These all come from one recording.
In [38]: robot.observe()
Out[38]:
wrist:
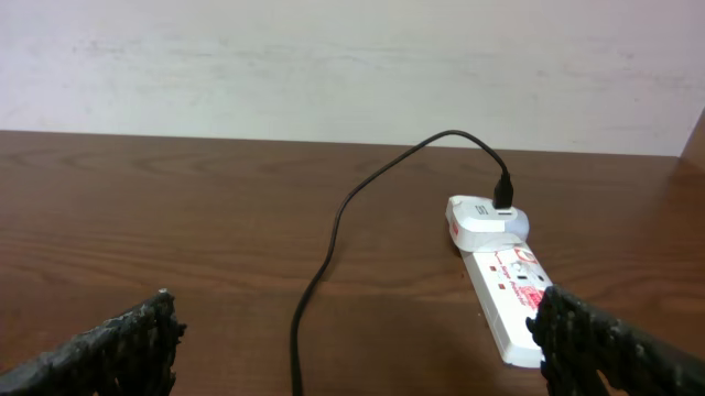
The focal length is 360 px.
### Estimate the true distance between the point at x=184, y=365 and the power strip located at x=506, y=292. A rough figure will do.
25 cm

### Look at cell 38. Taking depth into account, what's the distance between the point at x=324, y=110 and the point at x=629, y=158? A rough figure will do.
50 cm

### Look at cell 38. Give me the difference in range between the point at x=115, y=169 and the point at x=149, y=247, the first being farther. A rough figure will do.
15 cm

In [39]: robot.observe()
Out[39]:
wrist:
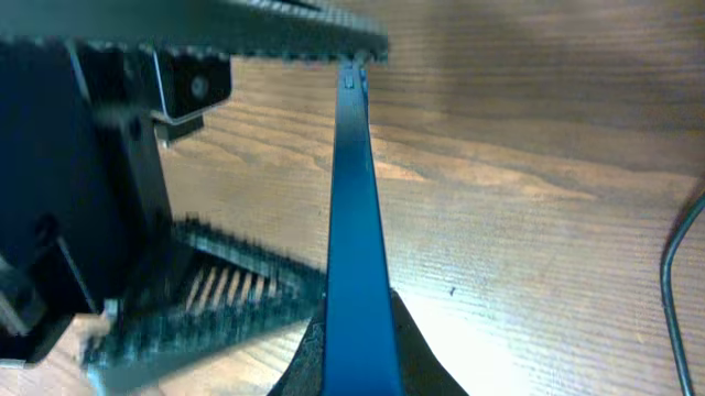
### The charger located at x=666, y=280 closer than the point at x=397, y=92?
yes

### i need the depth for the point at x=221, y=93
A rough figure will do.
17 cm

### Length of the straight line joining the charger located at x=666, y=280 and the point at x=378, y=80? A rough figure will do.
23 cm

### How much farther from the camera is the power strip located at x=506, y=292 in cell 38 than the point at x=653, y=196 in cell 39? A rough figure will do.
8 cm

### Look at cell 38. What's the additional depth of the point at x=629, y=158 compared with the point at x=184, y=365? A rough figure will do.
32 cm

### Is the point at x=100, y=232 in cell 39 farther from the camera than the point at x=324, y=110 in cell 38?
no

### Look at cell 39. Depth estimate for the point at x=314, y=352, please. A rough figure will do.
7 cm

